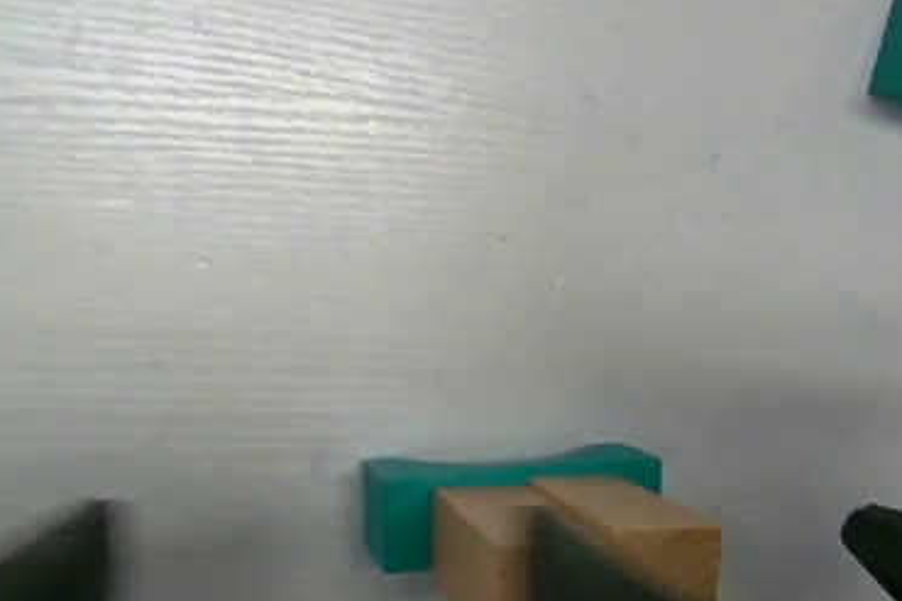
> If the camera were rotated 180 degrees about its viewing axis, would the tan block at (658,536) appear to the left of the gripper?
yes
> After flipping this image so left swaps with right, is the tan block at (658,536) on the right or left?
left
